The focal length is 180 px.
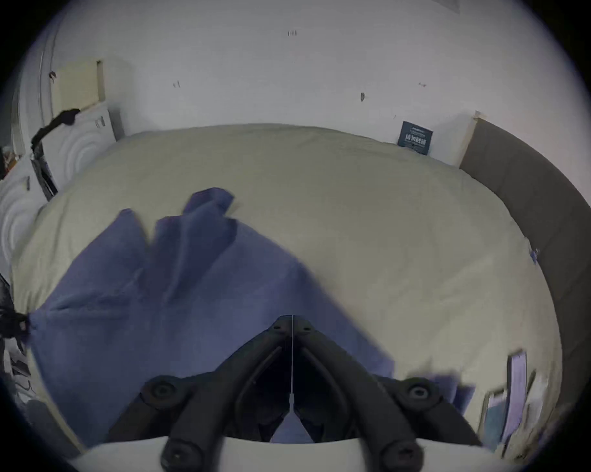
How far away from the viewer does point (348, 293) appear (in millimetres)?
195

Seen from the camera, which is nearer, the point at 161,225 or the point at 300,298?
the point at 300,298

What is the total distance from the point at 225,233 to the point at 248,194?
9.7 cm

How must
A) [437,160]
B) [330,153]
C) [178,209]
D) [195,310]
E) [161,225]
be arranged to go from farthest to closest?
[437,160] > [330,153] > [178,209] > [161,225] > [195,310]

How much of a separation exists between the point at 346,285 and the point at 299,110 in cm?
82.9

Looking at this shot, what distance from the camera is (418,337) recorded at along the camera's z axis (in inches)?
6.16

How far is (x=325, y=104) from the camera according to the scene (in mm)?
693

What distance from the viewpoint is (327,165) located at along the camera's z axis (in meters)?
0.413

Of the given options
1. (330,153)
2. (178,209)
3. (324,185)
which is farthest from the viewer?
(330,153)

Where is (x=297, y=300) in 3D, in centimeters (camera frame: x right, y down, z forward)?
(0.2, 6.8, 18.5)

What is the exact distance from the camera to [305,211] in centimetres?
28.5

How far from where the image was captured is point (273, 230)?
0.829 feet

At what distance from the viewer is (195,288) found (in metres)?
0.184

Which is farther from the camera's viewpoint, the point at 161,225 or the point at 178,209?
the point at 178,209

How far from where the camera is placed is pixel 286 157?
0.431 m

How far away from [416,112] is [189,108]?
117.1 centimetres

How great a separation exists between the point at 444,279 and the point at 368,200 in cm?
19.2

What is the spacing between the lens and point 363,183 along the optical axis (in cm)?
36.6

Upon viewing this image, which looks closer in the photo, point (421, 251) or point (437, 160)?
point (421, 251)

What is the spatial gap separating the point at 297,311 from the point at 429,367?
0.168 meters

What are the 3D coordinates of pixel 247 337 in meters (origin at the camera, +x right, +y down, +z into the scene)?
(-0.045, 0.095, 0.151)

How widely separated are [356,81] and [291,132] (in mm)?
413

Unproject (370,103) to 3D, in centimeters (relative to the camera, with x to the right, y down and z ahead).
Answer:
(34.3, -60.3, 64.9)
